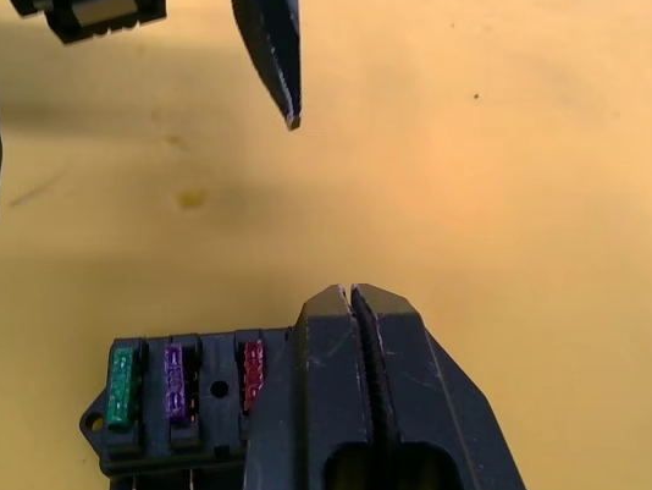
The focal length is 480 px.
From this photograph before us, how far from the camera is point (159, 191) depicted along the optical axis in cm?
19.0

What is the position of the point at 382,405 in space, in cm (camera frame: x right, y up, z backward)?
(0.8, -2.2, -6.5)

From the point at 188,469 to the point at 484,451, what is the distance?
9.4 cm

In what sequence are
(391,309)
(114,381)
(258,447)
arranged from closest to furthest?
(258,447) < (391,309) < (114,381)

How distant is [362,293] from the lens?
9.0 centimetres

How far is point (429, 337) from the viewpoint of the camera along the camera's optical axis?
74 millimetres

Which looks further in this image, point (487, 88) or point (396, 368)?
point (487, 88)

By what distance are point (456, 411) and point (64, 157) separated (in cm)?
18.7

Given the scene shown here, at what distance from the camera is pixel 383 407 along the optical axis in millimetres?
64

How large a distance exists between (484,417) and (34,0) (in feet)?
0.524

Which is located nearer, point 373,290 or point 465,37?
point 373,290

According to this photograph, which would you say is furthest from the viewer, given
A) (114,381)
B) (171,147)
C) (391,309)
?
(171,147)

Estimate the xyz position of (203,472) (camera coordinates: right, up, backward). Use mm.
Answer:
(-33, -61, -126)

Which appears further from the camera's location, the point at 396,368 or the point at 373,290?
the point at 373,290

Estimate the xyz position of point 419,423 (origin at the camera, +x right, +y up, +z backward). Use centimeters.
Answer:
(1.2, -2.3, -6.1)

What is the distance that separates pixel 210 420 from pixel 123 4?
127 millimetres

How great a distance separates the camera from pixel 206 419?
12.2 centimetres

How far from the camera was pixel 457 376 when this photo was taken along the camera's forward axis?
0.069 m

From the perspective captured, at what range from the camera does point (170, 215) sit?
184mm

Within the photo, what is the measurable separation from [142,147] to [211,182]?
35mm

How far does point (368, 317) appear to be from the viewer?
8.0cm

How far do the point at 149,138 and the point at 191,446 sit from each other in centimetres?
13.5

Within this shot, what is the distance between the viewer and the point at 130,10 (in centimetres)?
15.0
